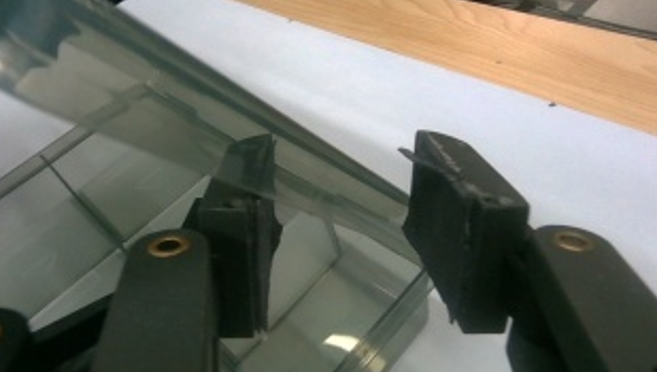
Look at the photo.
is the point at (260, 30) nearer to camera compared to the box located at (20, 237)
no
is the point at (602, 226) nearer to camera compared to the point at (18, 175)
yes
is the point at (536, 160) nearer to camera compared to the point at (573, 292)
no
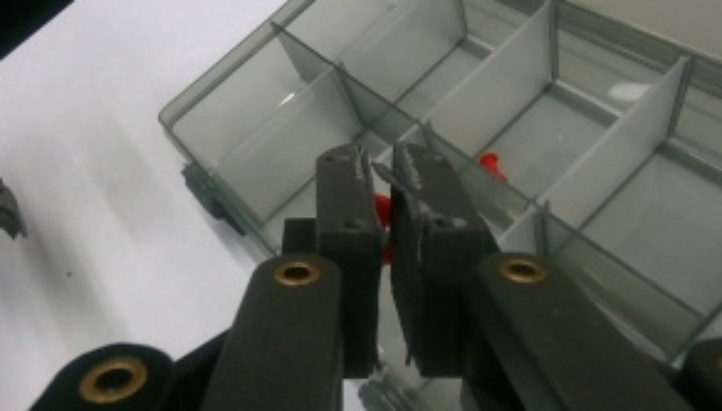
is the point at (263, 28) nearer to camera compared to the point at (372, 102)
no
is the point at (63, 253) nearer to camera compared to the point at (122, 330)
no
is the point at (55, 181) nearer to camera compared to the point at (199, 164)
no
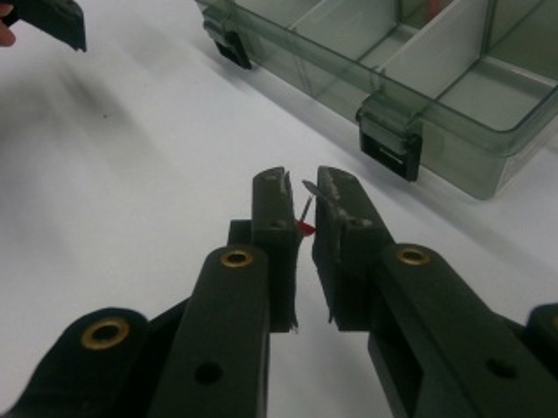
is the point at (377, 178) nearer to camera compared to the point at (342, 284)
no
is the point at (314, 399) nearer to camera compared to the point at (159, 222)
yes
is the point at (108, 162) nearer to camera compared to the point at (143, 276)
no
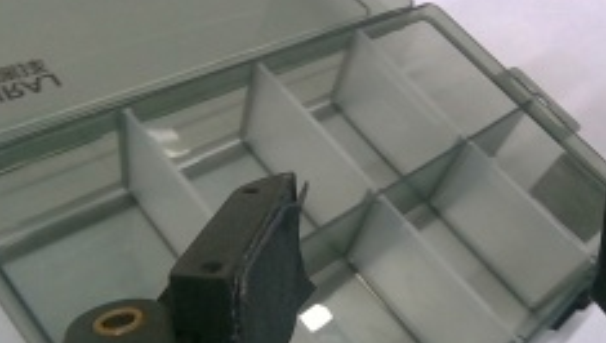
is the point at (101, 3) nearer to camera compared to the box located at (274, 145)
no
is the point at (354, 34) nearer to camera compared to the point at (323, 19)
yes
